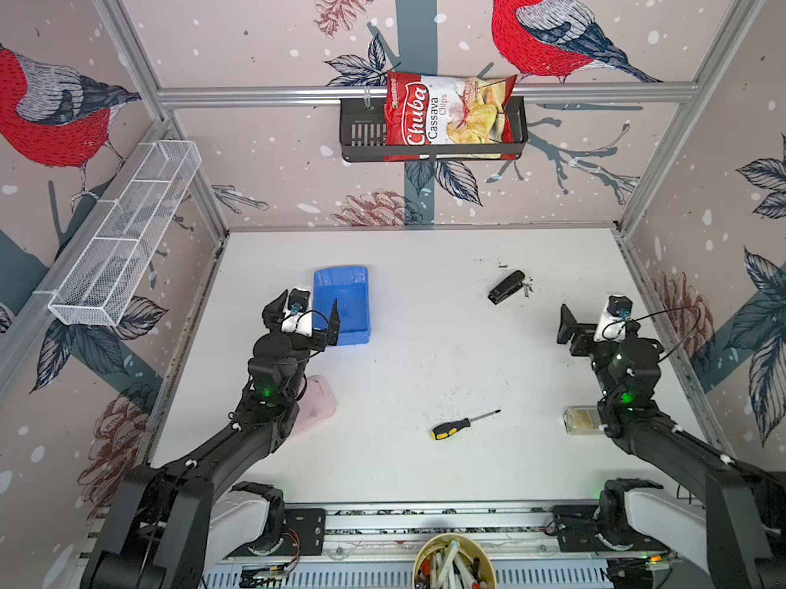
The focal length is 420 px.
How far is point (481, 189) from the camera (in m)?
1.191
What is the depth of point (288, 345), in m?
0.648
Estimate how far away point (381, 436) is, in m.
0.850
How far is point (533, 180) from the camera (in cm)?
116.3
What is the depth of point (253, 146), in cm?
107.6
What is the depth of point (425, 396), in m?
0.917
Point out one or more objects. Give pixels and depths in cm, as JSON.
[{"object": "yellow black handled screwdriver", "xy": [448, 429], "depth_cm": 84.5}, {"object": "black stapler", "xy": [512, 284], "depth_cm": 106.0}, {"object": "red cassava chips bag", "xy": [430, 116], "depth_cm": 89.3}]
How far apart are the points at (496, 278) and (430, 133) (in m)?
0.418
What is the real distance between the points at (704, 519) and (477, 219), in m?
0.898
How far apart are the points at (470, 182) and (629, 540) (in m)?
0.852
